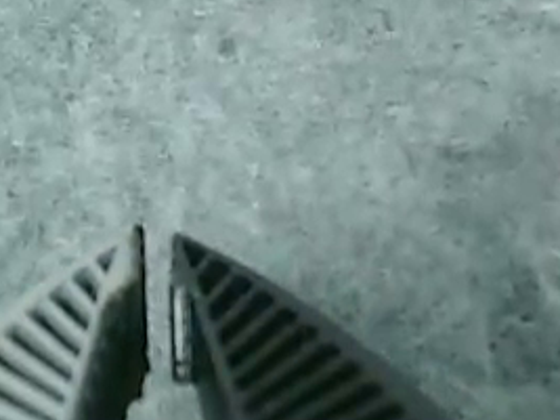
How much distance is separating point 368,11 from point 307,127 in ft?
0.11

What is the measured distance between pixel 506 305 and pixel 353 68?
58 millimetres

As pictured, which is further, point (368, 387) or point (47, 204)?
point (47, 204)

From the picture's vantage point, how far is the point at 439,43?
0.21 m

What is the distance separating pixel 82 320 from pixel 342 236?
8.2 centimetres

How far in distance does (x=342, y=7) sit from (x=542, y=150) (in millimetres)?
53

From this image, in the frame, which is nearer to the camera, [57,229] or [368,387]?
[368,387]

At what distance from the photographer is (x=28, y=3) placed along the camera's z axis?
203 millimetres

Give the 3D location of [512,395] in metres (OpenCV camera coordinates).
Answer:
(0.042, 0.033, 0.178)

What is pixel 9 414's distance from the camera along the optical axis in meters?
0.10

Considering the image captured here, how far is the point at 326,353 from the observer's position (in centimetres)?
11.0

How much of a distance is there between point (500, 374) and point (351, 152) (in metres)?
0.05

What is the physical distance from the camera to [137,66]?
7.81 inches

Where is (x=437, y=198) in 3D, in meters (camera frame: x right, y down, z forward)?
(0.032, -0.002, 0.192)

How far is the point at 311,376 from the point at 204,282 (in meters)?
0.03

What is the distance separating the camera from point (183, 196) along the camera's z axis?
0.619 feet

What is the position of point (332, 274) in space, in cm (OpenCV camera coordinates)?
(1.0, 1.2, 18.5)

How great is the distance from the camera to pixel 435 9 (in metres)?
0.21

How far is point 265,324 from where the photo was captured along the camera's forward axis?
11.5cm

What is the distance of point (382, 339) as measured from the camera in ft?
0.59
